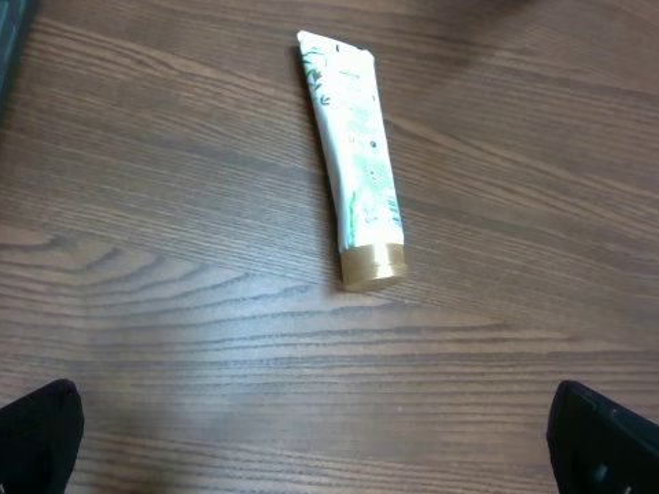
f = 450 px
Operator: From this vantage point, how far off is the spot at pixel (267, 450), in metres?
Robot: Approx. 0.309 m
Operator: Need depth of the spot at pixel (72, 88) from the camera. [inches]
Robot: Approx. 12.6 in
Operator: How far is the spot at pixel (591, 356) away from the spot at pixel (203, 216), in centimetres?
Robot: Approx. 35.8 cm
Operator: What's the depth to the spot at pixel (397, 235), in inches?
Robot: Approx. 12.8 in
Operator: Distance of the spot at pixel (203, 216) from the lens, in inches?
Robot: Approx. 13.0 in
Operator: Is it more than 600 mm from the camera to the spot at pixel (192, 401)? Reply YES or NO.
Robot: NO
